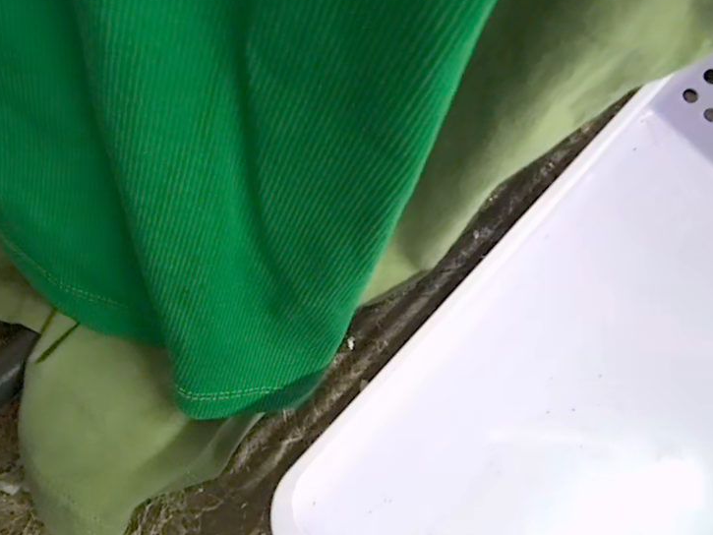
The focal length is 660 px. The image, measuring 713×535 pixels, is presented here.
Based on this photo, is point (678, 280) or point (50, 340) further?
point (678, 280)

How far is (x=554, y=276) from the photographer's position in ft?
1.172

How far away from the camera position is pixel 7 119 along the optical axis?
187mm

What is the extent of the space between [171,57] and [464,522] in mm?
232

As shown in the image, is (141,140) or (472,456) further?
(472,456)

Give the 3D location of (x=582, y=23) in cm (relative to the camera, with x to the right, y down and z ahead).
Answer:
(5.2, -5.3, 16.9)

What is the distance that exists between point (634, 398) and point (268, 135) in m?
0.256

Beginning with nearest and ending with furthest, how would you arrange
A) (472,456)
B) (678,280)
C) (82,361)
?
(82,361)
(472,456)
(678,280)

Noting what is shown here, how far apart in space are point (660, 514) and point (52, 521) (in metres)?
0.276

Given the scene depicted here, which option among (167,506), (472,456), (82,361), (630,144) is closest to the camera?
(82,361)

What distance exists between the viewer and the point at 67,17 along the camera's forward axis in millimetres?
157

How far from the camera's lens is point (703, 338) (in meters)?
0.367

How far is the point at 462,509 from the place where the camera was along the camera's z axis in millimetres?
302

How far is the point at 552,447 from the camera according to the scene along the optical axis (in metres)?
0.324

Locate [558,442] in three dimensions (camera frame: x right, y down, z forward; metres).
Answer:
(0.094, 0.079, 0.326)

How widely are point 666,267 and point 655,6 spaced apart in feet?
0.783

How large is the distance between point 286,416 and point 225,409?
5.4 centimetres

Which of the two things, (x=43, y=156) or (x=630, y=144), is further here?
(x=630, y=144)

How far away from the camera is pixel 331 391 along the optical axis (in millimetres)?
307

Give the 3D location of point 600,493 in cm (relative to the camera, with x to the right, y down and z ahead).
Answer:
(11.3, 10.1, 32.2)

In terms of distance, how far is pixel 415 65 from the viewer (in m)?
0.137

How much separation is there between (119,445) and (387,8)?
0.620 feet

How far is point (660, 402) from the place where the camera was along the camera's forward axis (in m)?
0.348
